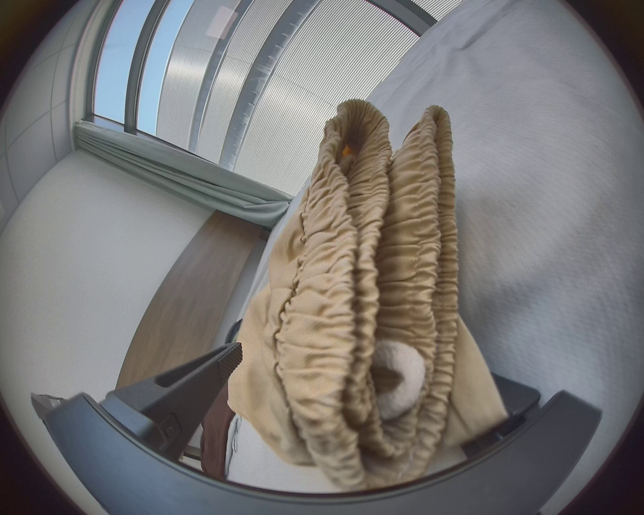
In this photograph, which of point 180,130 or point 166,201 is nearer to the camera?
point 180,130

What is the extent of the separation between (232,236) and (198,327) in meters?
0.636

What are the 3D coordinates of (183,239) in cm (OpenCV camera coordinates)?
(-90.4, -12.0, 95.6)

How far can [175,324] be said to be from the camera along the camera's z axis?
2.235ft

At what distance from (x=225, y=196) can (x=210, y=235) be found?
273 millimetres

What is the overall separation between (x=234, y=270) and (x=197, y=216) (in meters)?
0.539

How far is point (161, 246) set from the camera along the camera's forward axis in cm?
85.4

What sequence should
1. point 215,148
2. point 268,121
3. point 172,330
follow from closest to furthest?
point 172,330, point 268,121, point 215,148

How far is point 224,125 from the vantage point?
82.4 centimetres

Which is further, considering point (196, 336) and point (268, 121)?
point (268, 121)

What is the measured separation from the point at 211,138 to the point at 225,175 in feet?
0.945

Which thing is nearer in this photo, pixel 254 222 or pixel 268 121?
pixel 268 121

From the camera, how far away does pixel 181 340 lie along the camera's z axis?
2.156 ft

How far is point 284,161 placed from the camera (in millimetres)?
994

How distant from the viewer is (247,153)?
96.5 centimetres

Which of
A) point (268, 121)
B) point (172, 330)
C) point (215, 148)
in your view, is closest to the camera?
point (172, 330)

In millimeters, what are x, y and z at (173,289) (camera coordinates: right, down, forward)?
(-797, 171, 756)

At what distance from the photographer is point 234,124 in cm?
82.0

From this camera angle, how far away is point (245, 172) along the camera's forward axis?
107.0 cm

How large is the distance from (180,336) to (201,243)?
0.579m

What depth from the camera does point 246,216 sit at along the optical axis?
1.106 metres

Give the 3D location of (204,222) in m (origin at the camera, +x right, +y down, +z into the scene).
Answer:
(-0.844, -0.260, 1.100)

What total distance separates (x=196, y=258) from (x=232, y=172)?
580 millimetres
